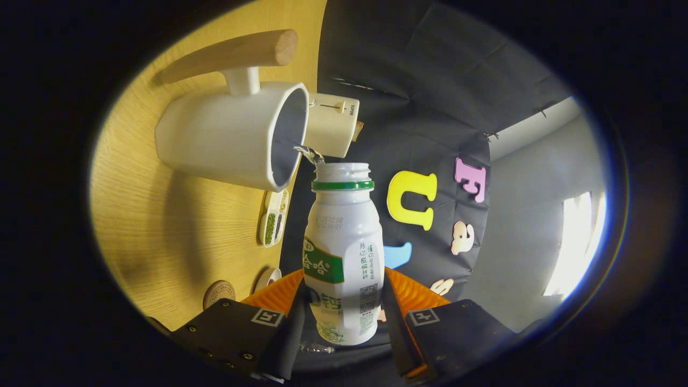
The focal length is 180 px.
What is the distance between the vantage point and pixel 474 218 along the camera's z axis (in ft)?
3.449

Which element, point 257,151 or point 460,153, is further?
point 460,153

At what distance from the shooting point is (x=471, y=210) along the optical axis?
105.1 centimetres

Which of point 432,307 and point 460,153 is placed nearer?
point 432,307

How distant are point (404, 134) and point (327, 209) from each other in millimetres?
1097

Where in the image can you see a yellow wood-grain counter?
(145, 215)

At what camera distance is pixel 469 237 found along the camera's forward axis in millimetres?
1017

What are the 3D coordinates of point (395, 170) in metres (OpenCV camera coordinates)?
(0.272, -0.198, 0.963)

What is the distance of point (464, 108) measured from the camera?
963 mm

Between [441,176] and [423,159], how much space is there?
6.95 inches

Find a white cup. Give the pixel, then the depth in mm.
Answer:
[226, 134], 84 mm

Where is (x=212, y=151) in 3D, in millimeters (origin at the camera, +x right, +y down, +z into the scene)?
(-93, -38, 89)

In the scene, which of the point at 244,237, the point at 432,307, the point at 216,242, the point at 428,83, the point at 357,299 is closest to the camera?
the point at 432,307

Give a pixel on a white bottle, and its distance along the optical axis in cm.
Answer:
(342, 252), 9.6 cm

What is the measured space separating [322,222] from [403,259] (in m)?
0.923

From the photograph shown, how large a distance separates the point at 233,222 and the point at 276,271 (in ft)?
0.737

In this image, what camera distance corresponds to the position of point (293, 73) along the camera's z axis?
0.360 metres

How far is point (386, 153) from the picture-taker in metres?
0.965

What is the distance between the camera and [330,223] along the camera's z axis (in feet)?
0.326

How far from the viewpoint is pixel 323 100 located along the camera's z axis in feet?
1.568
